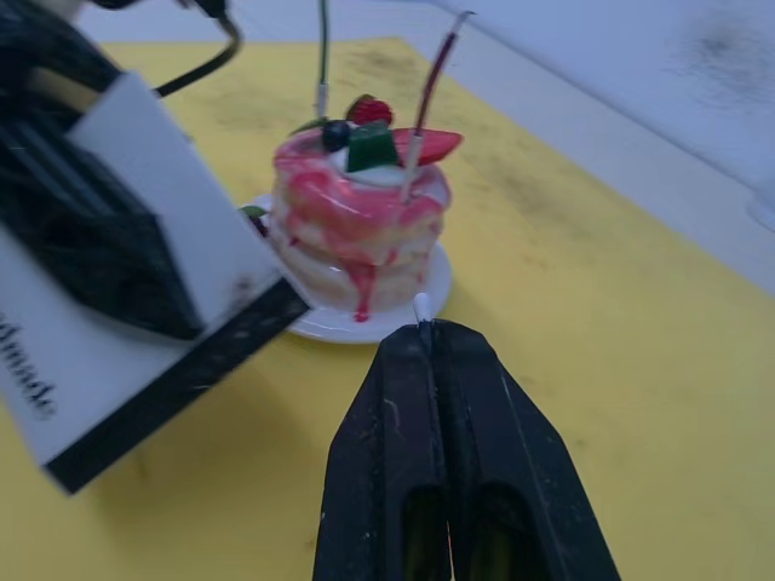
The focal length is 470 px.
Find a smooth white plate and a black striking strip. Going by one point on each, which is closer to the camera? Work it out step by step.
Smooth white plate: pixel (332, 326), depth ≈ 21.9 cm
Black striking strip: pixel (279, 308), depth ≈ 11.7 cm
Depths: 11.7 < 21.9
Answer: black striking strip
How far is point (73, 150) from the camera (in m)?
0.12
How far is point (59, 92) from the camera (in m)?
0.13
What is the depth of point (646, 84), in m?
0.64
